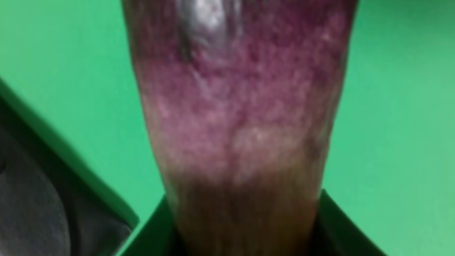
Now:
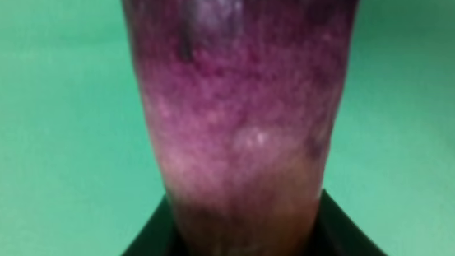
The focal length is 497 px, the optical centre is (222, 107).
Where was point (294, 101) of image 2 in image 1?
moved
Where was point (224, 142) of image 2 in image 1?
moved
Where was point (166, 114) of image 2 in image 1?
moved
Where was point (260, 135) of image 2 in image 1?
moved
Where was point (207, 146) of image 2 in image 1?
moved
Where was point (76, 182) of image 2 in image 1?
hidden
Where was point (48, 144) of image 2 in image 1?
out of view
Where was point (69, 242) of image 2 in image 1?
hidden
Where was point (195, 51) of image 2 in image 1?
moved
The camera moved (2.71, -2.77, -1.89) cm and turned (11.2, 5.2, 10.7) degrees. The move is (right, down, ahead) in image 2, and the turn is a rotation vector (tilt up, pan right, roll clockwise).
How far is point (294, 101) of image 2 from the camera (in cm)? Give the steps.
In image 1: it moved, so can't triangulate
Estimated depth ≈ 7.4 cm
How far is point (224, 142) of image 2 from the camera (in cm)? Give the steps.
In image 1: it moved, so can't triangulate
Estimated depth ≈ 7.6 cm
